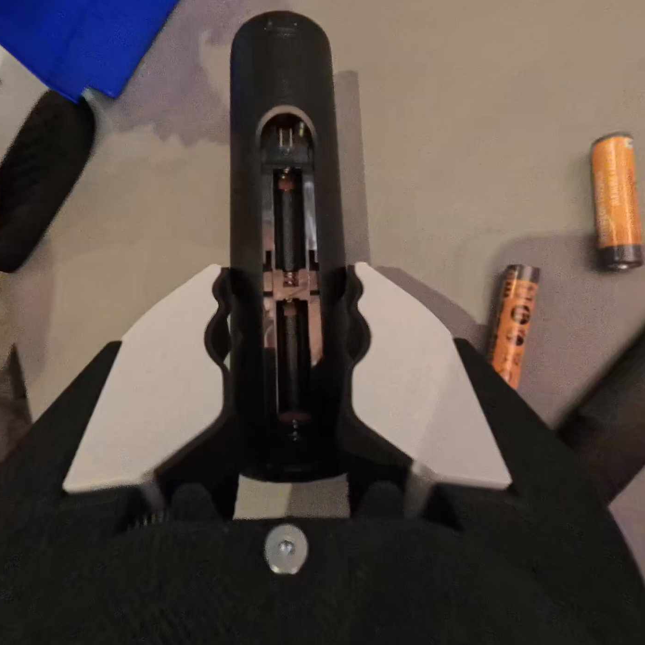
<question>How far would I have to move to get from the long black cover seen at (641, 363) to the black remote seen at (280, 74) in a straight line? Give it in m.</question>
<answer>0.153 m</answer>
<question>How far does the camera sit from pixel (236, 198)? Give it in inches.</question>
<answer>5.4 in</answer>
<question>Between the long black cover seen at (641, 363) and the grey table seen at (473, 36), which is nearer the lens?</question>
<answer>the long black cover</answer>
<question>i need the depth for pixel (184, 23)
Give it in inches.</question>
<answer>10.2 in</answer>
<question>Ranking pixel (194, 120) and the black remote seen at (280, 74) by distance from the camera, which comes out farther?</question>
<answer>pixel (194, 120)</answer>
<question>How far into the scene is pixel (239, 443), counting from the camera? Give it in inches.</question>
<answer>4.9 in</answer>
